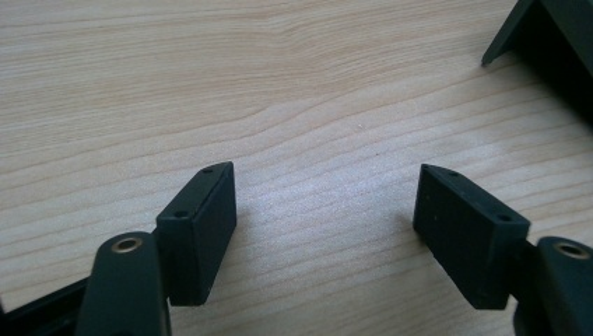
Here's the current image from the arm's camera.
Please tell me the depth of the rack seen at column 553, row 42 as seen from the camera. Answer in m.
0.156m

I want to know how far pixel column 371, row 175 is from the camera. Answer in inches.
4.8in

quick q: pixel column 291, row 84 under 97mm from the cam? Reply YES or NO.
NO

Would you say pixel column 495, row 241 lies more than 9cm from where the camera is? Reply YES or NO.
NO

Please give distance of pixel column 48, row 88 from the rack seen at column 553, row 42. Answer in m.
0.251m

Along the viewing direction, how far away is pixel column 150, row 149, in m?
0.127m

